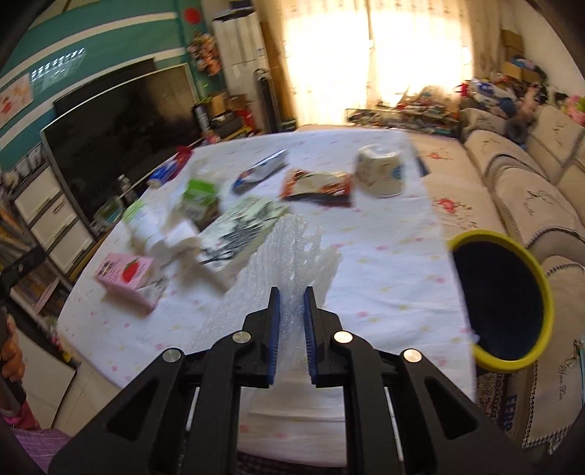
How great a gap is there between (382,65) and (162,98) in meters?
2.337

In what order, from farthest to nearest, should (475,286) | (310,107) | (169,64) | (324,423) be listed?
(310,107)
(169,64)
(475,286)
(324,423)

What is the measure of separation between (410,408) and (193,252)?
23.6 centimetres

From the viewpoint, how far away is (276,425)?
0.124 meters

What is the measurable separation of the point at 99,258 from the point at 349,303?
0.435 m

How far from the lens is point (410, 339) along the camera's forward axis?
0.155 metres

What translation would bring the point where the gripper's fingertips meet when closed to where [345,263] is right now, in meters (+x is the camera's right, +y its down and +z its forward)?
(0.056, -0.011, 0.097)

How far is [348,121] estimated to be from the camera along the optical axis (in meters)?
2.253

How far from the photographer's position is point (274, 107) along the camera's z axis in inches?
87.42

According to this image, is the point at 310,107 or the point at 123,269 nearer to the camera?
the point at 123,269

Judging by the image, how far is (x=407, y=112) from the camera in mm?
1888

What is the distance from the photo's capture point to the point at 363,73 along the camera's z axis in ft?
6.560

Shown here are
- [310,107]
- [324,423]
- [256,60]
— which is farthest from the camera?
[310,107]

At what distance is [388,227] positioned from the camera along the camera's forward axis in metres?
0.252

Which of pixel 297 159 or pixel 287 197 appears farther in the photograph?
pixel 297 159

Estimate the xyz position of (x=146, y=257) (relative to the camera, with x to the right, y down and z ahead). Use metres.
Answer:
(-0.186, 0.023, 0.247)

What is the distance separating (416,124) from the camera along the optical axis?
6.114 feet

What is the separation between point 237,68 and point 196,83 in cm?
49.9

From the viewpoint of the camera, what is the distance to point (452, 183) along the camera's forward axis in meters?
1.142

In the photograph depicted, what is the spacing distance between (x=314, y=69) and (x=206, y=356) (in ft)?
9.804

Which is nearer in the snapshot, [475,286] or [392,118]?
[475,286]

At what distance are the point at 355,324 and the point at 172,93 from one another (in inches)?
88.02

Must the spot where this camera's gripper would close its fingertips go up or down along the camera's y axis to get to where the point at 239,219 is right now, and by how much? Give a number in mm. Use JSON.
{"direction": "up", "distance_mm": 59}

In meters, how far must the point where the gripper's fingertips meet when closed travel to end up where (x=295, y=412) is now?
0.093

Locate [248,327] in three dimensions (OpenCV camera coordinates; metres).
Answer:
(-0.017, 0.037, 0.088)

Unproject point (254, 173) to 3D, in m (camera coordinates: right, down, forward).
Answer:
(-0.062, -0.112, 0.371)

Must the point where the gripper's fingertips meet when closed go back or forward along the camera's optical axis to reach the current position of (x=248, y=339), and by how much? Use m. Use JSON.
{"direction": "back", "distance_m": 0.053}
